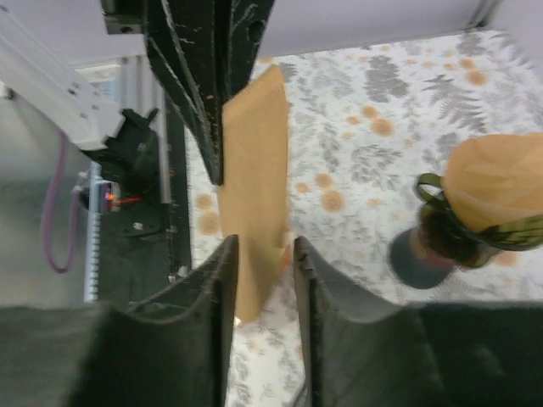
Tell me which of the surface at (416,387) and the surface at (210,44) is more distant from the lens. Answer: The surface at (210,44), by depth.
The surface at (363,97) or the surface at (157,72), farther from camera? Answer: The surface at (363,97), by depth.
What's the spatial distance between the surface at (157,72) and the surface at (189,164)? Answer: 41.1 cm
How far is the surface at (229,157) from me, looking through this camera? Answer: Somewhere near 16.4 cm.
